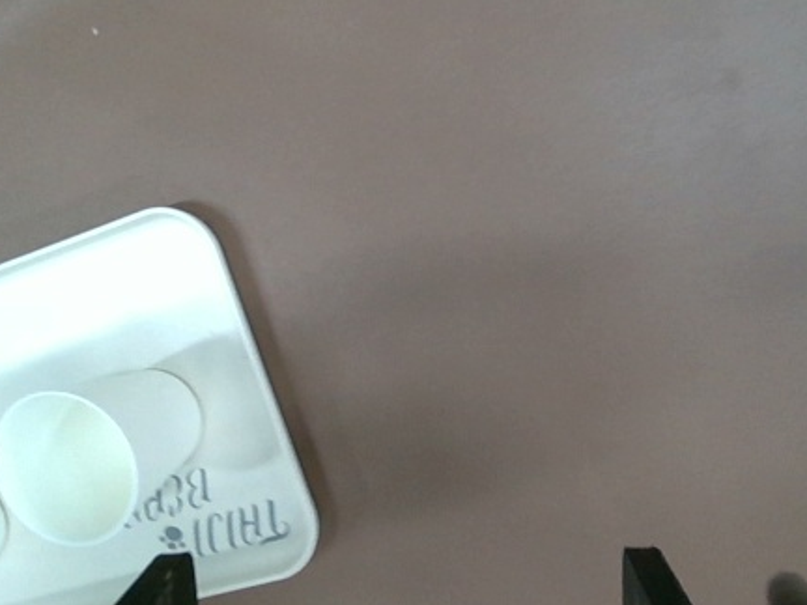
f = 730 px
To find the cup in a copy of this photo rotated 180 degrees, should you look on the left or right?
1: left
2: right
2
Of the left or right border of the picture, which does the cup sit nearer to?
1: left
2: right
1
